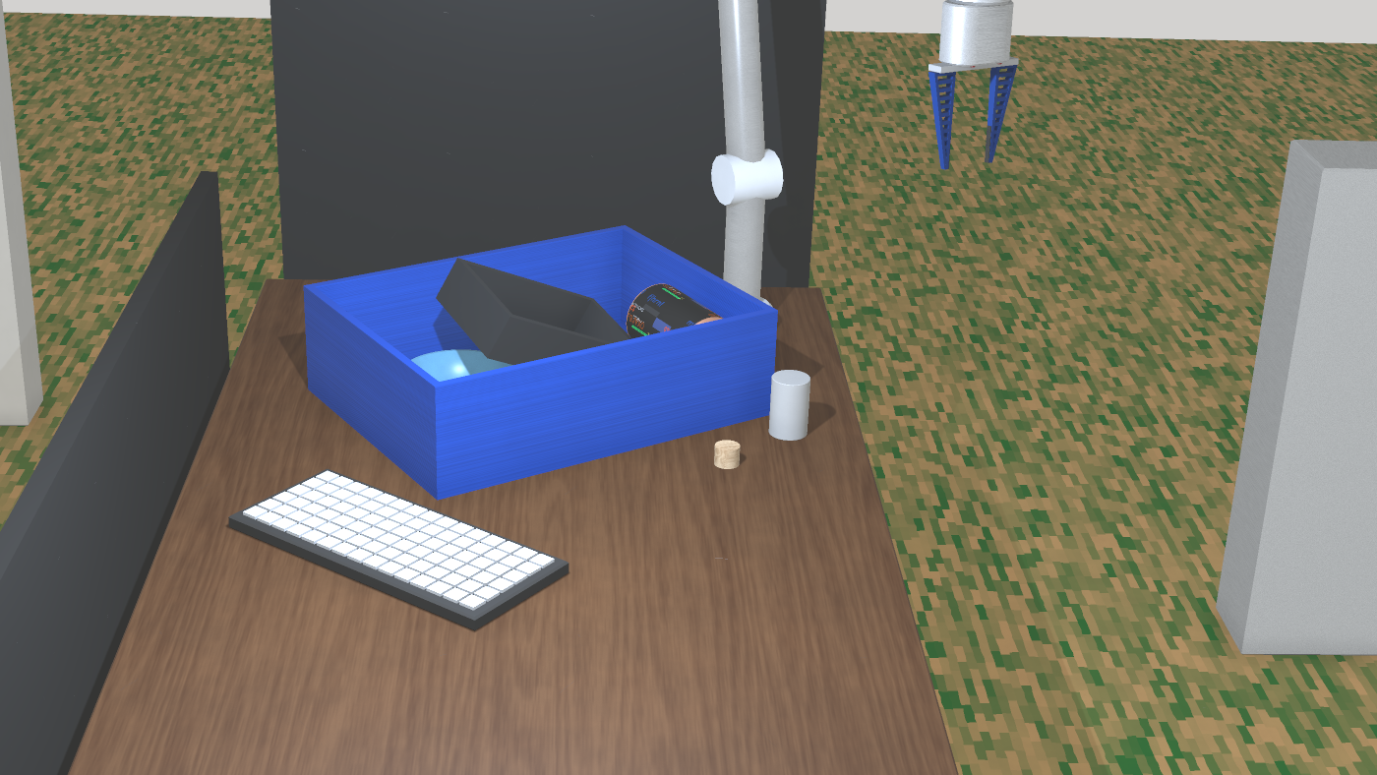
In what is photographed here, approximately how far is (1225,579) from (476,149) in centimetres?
141.7

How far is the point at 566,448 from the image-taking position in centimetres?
204.0

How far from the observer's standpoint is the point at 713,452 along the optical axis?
2.090m

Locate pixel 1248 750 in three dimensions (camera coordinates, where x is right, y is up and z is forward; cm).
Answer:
(80.3, -52.1, 292.8)

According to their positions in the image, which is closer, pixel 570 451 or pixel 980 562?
pixel 570 451

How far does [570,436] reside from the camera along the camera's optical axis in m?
2.038

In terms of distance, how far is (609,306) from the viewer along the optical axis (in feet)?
7.795

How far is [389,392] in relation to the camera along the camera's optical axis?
79.38 inches

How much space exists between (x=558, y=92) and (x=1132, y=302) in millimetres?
2238

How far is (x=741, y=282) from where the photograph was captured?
2343 mm

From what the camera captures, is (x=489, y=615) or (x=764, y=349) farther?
(x=764, y=349)

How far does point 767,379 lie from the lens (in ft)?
7.084

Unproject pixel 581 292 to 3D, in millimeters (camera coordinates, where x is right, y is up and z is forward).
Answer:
(-123, 109, 2347)

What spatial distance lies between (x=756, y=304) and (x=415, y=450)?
15.78 inches

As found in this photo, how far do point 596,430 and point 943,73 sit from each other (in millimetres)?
500

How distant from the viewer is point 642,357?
6.736 feet

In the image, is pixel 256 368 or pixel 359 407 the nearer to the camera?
pixel 359 407
